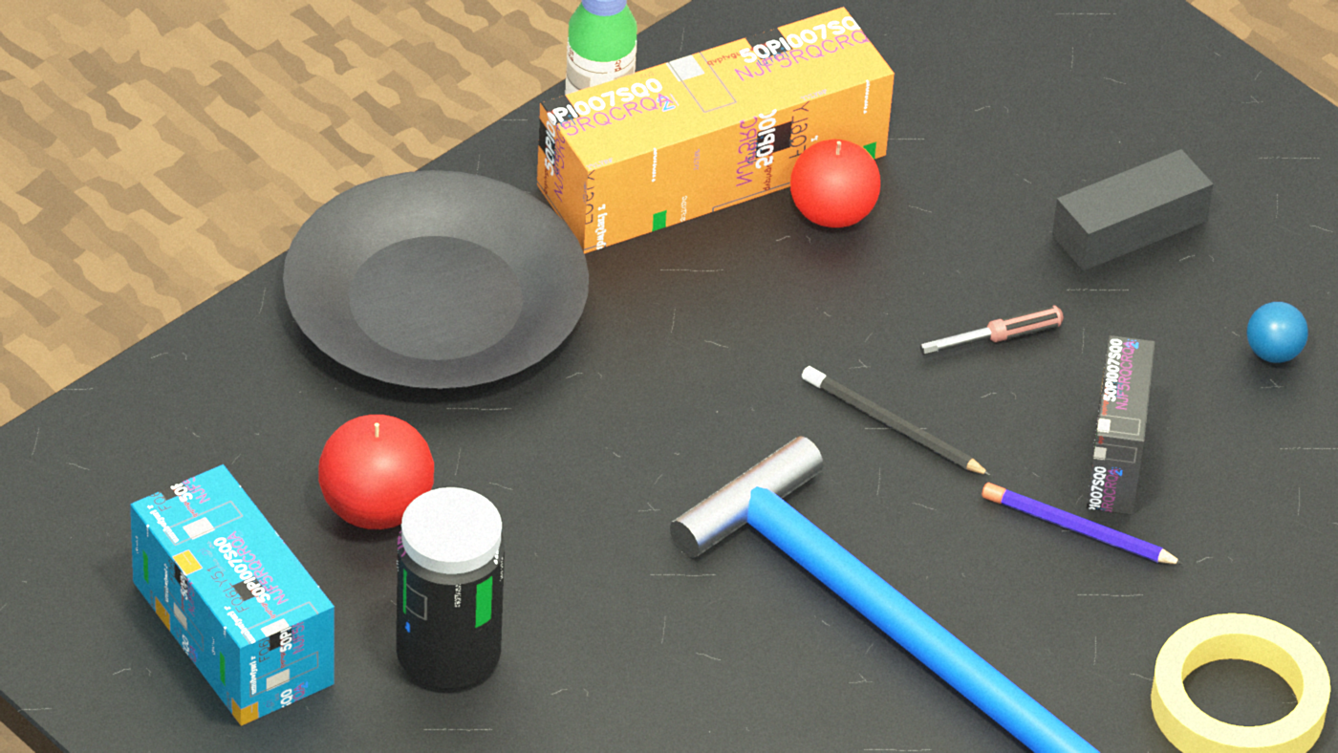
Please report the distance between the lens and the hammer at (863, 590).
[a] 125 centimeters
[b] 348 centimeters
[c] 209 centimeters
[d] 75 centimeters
b

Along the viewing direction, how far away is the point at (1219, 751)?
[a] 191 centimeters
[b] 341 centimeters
b

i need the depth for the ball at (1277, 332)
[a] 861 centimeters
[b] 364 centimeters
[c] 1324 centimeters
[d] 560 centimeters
b

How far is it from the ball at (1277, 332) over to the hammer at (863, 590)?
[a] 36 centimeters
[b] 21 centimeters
a

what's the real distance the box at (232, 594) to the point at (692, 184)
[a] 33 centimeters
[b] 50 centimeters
b

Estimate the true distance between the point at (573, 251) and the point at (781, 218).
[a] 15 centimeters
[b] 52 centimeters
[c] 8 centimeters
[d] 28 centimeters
a

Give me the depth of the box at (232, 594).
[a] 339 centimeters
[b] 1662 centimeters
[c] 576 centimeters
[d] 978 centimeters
a

